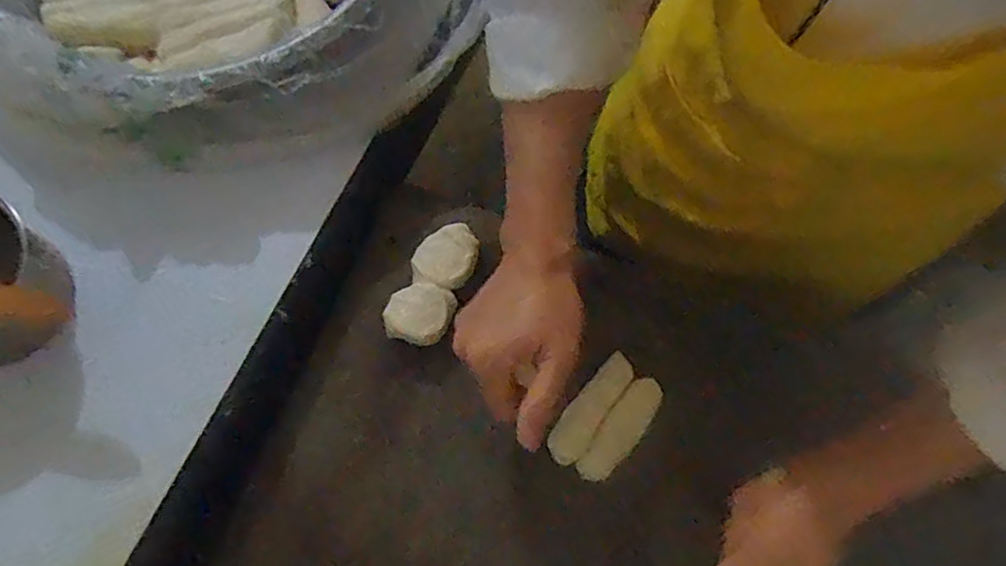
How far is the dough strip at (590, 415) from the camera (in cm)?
54.7
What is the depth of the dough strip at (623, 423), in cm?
53.5
